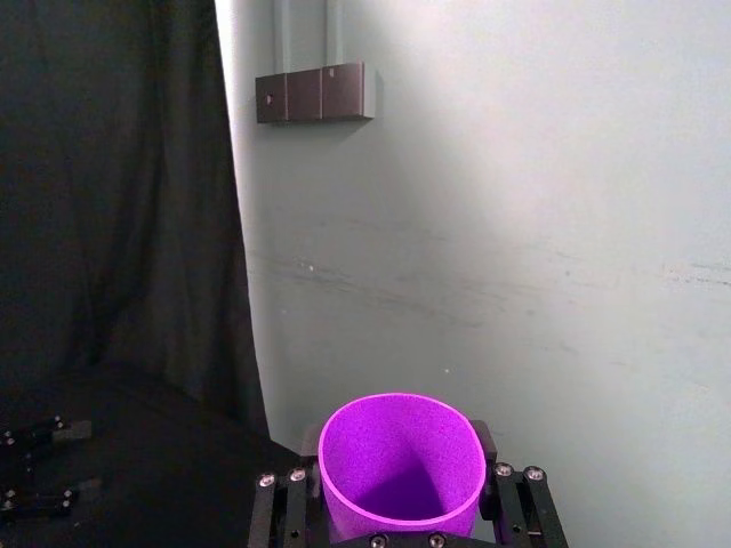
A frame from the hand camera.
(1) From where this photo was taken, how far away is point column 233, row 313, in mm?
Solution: 953mm, roughly.
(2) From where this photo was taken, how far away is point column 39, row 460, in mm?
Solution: 596mm, roughly.
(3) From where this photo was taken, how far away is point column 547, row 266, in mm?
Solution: 661mm, roughly.
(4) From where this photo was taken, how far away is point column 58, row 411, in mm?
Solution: 714mm, roughly.
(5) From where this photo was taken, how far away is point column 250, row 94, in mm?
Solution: 934mm, roughly.
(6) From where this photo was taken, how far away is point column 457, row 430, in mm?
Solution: 151mm, roughly.
